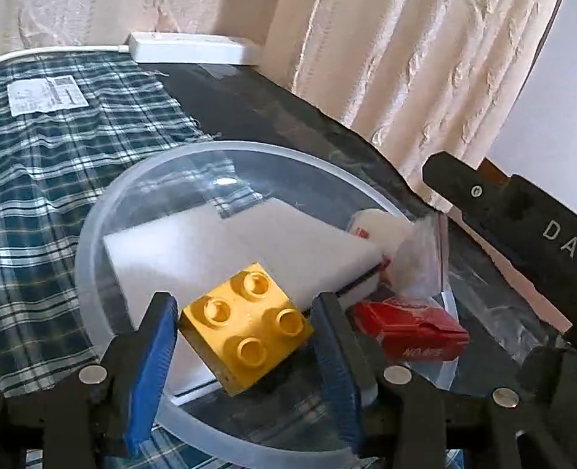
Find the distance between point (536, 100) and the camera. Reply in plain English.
In this image, the depth of point (536, 100) is roughly 197.7 centimetres.
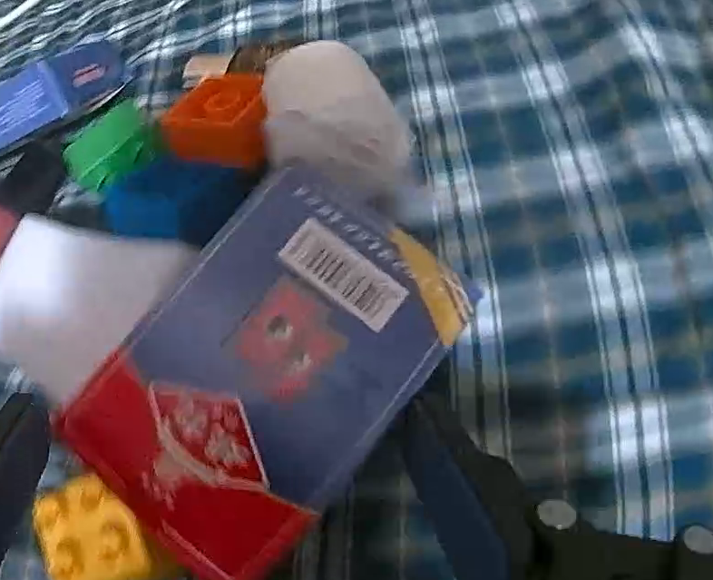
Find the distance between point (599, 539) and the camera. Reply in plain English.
In this image, the depth of point (599, 539) is roughly 7.4 centimetres.
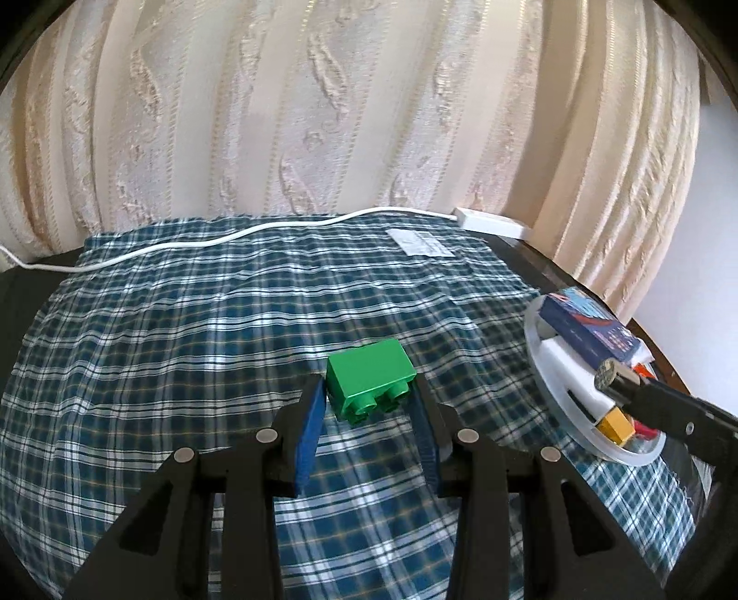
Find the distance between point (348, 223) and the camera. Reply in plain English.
In this image, the depth of point (348, 223) is roughly 41.6 centimetres.
